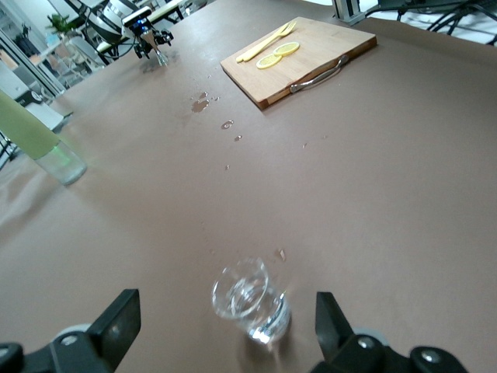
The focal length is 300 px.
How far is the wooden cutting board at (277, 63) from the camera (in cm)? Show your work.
True size ≈ 24.2 cm
Edge pixels: (238, 85), (343, 27)
Apparent size = √((343 − 238)² + (85 − 27)²) = 120 px
Depth = focal length × true size / apparent size = 300 × 24.2 / 120 = 60.5 cm
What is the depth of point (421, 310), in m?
0.22
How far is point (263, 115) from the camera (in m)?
0.53
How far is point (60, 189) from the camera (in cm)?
68.5
